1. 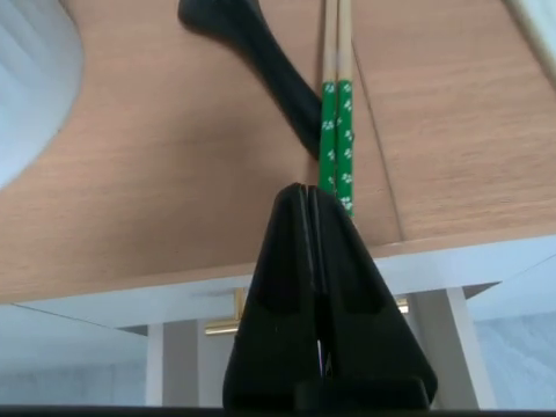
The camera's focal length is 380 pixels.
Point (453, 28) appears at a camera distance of 21.2 cm.
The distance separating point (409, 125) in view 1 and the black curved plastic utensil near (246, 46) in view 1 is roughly 9.7 cm.
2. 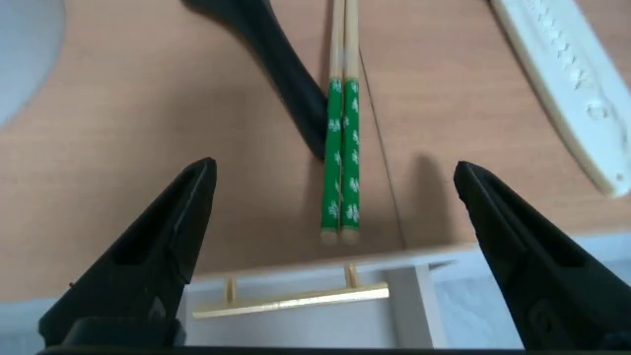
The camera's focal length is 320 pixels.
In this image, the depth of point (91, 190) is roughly 14.0 cm.
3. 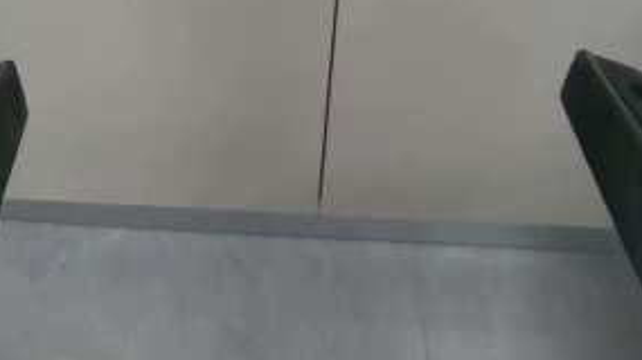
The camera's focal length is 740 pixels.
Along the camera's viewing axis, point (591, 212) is 78.0 cm out.
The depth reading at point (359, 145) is 69.6 cm.
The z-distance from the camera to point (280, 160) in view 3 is 71.1 cm.
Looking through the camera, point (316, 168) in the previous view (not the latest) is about 15.1 cm away.
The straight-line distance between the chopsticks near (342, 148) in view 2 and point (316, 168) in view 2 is 1.5 cm.
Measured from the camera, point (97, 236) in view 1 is 18.1 cm away.
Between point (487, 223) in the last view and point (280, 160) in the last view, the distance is 23.4 cm.
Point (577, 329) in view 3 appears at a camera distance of 84.6 cm.
